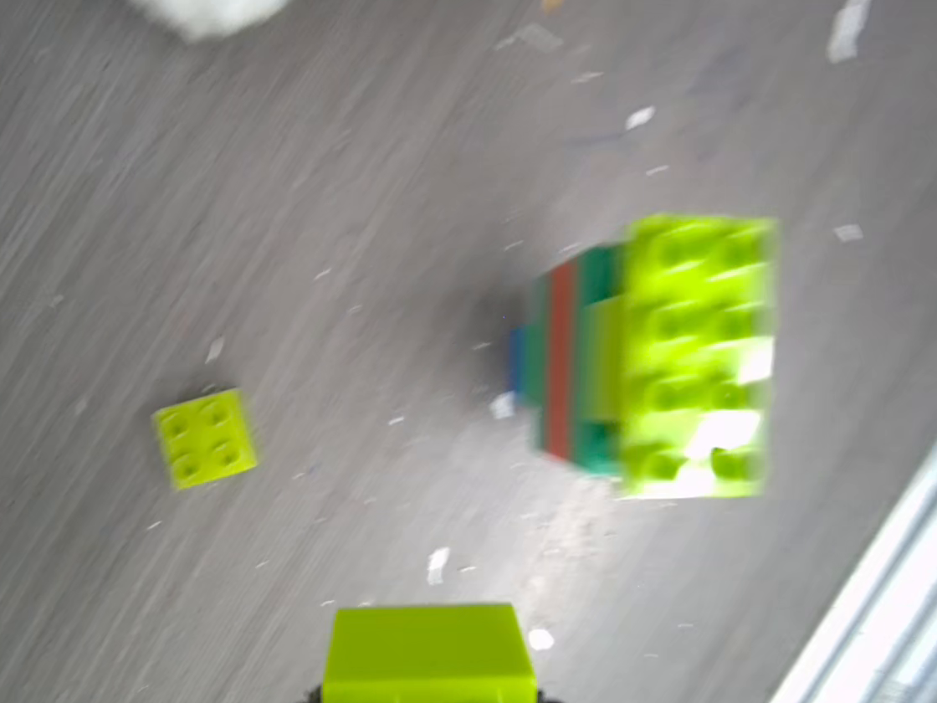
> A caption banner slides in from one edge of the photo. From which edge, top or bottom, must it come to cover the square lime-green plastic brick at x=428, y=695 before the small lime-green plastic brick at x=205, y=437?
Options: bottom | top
bottom
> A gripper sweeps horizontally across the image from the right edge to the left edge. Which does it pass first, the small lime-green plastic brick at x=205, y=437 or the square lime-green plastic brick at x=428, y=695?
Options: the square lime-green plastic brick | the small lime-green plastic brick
the square lime-green plastic brick
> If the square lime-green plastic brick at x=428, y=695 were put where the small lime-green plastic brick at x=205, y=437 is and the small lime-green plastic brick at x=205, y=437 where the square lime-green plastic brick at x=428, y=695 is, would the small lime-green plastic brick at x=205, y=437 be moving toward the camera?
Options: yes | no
yes
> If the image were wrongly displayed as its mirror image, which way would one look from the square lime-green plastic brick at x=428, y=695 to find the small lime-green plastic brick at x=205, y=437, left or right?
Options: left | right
right
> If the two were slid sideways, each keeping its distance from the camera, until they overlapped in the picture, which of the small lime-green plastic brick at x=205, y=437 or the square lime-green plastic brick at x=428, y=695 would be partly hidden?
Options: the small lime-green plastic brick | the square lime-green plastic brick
the small lime-green plastic brick
